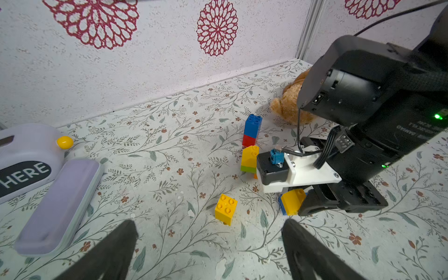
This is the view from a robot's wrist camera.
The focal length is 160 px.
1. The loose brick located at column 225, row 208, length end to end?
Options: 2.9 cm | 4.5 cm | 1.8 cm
4.5 cm
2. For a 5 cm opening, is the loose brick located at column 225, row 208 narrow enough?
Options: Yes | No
Yes
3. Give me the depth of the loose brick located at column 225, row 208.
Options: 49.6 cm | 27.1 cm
27.1 cm
